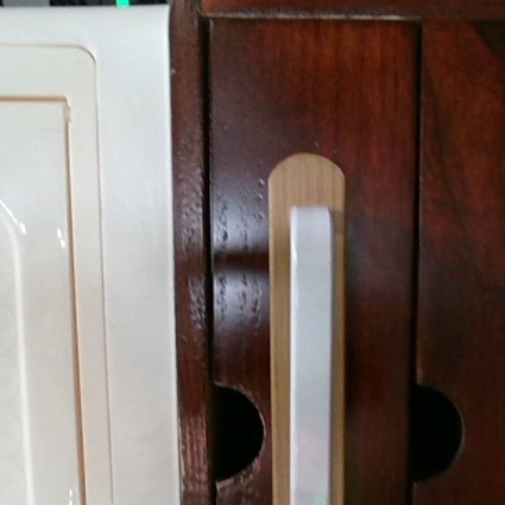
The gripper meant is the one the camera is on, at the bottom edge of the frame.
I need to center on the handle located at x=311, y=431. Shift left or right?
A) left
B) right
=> B
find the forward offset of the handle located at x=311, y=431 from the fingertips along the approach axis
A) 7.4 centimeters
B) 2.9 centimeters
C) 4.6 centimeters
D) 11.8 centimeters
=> B
